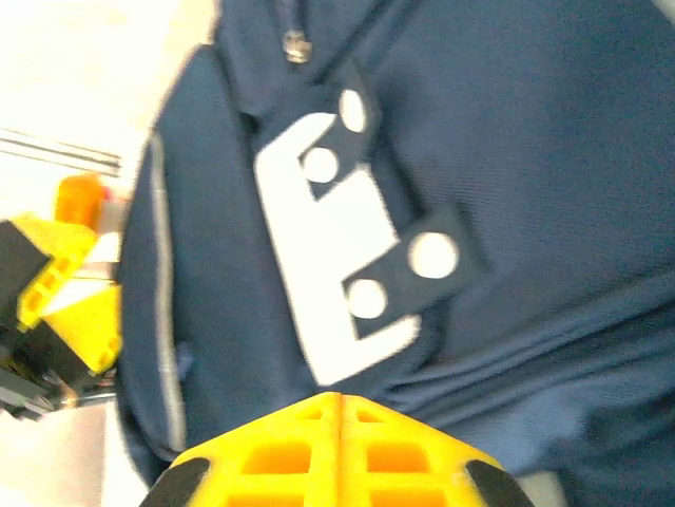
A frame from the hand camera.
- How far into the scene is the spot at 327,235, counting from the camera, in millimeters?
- 169 mm
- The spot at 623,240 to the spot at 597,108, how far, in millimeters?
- 33 mm
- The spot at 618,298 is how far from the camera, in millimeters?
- 95 mm
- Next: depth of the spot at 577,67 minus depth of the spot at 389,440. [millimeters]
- 35 mm
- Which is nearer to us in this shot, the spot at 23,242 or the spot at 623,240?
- the spot at 623,240
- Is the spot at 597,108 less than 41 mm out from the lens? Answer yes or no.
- no
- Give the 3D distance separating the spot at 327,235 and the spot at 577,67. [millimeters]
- 99 mm
